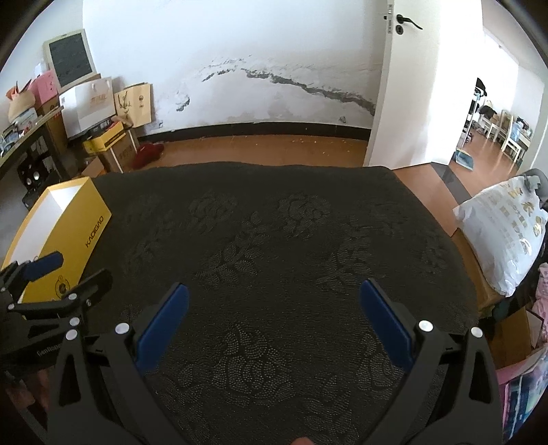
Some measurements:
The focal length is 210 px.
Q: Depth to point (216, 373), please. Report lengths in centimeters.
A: 19 centimeters
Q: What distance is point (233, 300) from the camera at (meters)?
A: 0.25 meters
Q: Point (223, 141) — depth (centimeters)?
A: 148 centimeters
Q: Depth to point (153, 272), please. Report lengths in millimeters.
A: 276 millimeters
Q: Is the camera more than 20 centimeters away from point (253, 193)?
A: yep
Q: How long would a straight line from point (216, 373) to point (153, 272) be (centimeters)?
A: 18 centimeters
